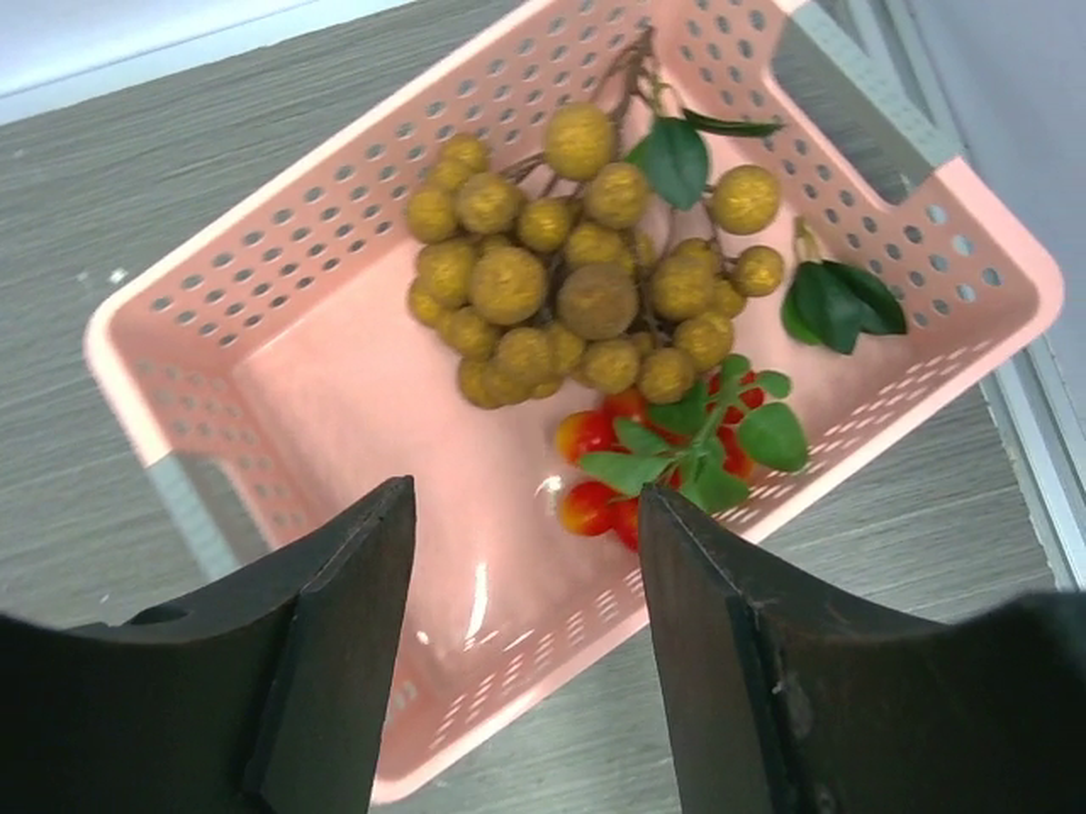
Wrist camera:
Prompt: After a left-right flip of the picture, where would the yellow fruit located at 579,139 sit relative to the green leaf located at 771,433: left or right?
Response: Right

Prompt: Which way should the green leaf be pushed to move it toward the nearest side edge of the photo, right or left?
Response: Right

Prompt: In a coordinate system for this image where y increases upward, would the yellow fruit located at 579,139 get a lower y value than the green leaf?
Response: No

